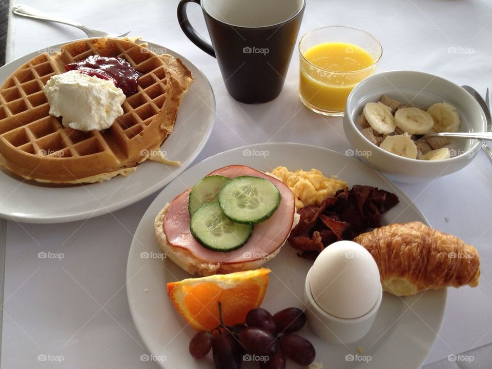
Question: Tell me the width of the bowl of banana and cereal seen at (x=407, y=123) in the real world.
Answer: 12.6 cm

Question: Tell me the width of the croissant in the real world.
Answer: 5.2 cm

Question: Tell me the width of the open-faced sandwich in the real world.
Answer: 11.3 cm

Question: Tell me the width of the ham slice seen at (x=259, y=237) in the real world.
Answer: 10.3 cm

